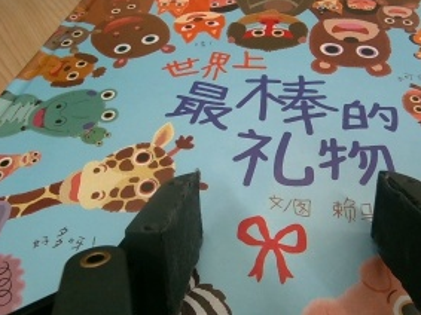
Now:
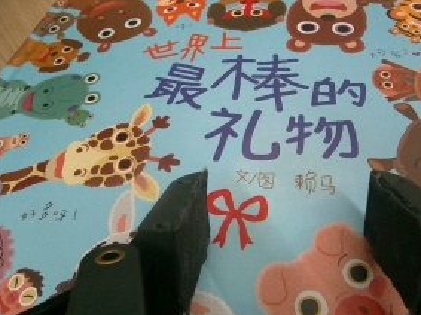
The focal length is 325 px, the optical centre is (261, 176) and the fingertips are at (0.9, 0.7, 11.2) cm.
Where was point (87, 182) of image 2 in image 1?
[105, 205]
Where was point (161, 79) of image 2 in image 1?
[182, 97]
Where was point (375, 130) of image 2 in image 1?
[411, 155]
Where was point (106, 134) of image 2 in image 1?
[125, 154]
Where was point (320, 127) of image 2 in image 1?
[354, 151]
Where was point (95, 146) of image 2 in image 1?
[114, 166]
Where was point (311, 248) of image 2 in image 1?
[357, 283]
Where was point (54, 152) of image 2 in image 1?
[68, 172]
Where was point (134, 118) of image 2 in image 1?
[155, 137]
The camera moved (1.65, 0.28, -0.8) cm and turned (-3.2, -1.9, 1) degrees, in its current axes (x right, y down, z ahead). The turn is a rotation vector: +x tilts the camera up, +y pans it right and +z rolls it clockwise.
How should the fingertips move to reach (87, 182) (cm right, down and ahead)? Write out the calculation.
In image 1: (105, 205)
Lens distortion: small
Corrected for the turn = (105, 205) rotated by (3.2, 1.9, -1) degrees = (119, 189)
Disparity in x = 119 - 87 = 32 px
Pixels from centre = 119 - 261 = -142 px
Depth = (focal length · move right - pixels from centre · move ahead) / disparity = (325 · 1.65 - (-142) · (-0.8)) / 32 = (536.25 - 113.6) / 32 = 422.65 / 32 = 13.2 cm
Right of the camera = (x - centre x) · depth / focal length = (87 - 261) · 13.2 / 325 = -7.1 cm
Down from the camera = (y - centre y) · depth / focal length = (182 - 176) · 13.2 / 325 = 0.2 cm
From the fingertips = (right, down, depth) - fingertips = (-7.1, 0.2, 13.2) - (0.9, 0.7, 11.2) = (-8.0, -0.5, 2.0) cm
Is that point where the fingertips would close? no
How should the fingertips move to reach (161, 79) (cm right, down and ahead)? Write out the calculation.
In image 1: (182, 97)
Lens distortion: small
Corrected for the turn = (182, 97) rotated by (3.2, 1.9, -1) degrees = (191, 79)
Disparity in x = 191 - 161 = 30 px
Pixels from centre = 191 - 261 = -70 px
Depth = (focal length · move right - pixels from centre · move ahead) / disparity = (325 · 1.65 - (-70) · (-0.8)) / 30 = (536.25 - 56) / 30 = 480.25 / 30 = 16.0 cm
Right of the camera = (x - centre x) · depth / focal length = (161 - 261) · 16.0 / 325 = -4.9 cm
Down from the camera = (y - centre y) · depth / focal length = (79 - 176) · 16.0 / 325 = -4.8 cm
From the fingertips = (right, down, depth) - fingertips = (-4.9, -4.8, 16.0) - (0.9, 0.7, 11.2) = (-5.8, -5.5, 4.8) cm
Is that point where the fingertips would close? no
